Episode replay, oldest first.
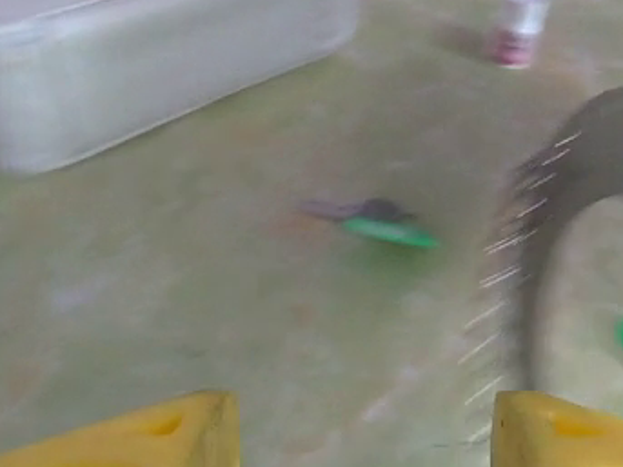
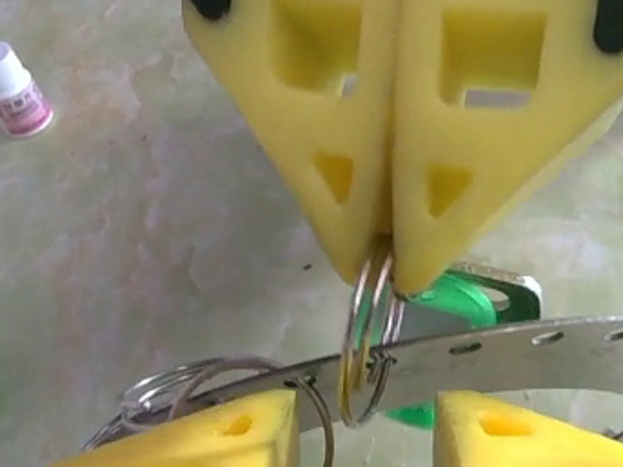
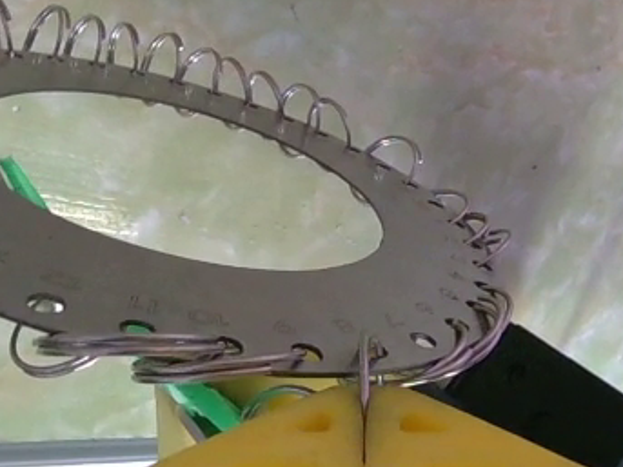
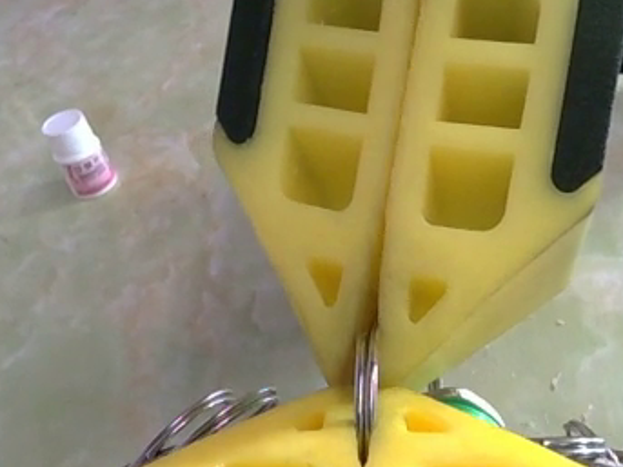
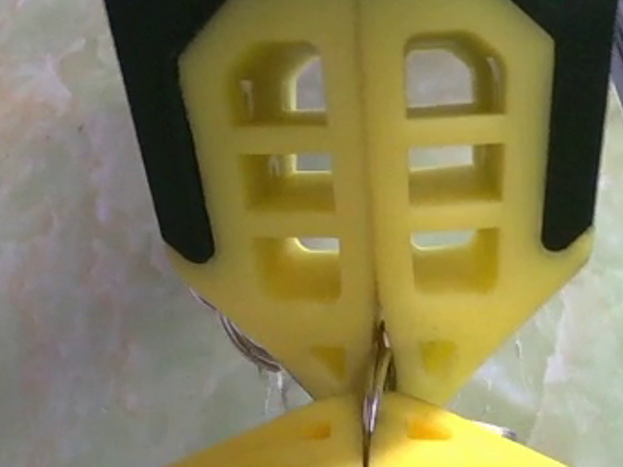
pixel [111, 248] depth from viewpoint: 13 inches.
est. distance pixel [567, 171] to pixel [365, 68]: 1 inch.
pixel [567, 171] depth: 3 inches.
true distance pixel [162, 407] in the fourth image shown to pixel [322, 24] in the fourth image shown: 10 inches.
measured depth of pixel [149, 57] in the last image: 3 inches.
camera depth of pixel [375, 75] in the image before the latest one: 4 inches.
